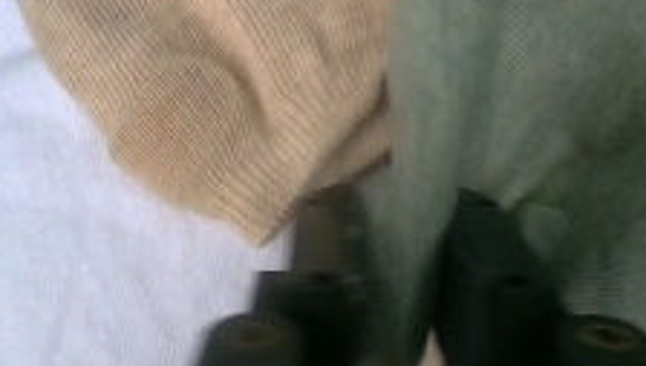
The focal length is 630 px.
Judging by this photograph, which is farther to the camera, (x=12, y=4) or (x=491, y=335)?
(x=12, y=4)

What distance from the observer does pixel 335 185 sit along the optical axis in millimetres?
94

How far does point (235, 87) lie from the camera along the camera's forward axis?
0.104 meters

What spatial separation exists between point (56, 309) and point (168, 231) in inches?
1.06

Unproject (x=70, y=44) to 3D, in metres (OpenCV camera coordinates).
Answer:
(-0.041, -0.023, 0.104)

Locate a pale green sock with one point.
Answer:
[615, 82]

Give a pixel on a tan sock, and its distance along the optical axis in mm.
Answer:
(197, 50), 105 mm

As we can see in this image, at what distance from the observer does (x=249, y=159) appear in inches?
4.06

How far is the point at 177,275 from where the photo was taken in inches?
4.43

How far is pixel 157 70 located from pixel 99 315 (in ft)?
0.152

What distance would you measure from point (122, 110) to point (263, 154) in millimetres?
24

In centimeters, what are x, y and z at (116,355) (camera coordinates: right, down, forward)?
(-3.8, 3.2, 11.6)

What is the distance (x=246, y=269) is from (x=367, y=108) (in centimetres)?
3.6

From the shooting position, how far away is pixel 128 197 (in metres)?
0.109

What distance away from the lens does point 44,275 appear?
11.4cm

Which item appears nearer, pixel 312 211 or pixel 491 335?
pixel 491 335

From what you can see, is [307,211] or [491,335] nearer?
[491,335]

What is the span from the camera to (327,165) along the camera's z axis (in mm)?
102

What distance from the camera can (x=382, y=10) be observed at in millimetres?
106
